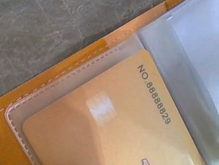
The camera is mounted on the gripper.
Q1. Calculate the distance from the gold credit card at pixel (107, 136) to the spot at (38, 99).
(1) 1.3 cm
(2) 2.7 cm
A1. 2

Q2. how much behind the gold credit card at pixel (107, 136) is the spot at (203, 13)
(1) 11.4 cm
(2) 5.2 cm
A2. 2

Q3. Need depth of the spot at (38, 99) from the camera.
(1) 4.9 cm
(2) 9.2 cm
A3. 2

